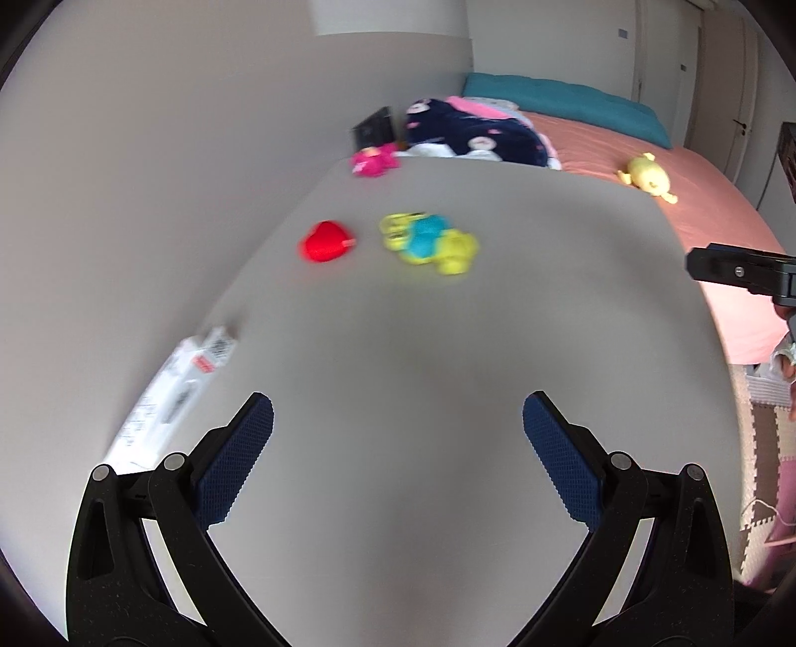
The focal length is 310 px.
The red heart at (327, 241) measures 0.04 metres across.
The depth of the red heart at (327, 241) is 0.27 metres.
